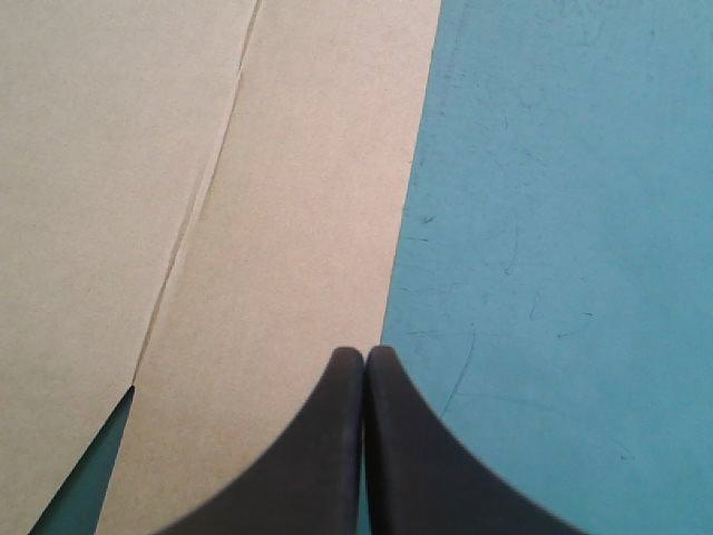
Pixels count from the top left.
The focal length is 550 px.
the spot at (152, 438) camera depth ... 9 in
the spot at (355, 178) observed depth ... 11 in
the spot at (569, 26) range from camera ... 13 in
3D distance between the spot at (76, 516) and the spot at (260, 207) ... 6 in
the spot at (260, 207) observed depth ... 10 in
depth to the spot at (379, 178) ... 11 in
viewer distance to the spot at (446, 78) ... 12 in
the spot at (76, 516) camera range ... 9 in
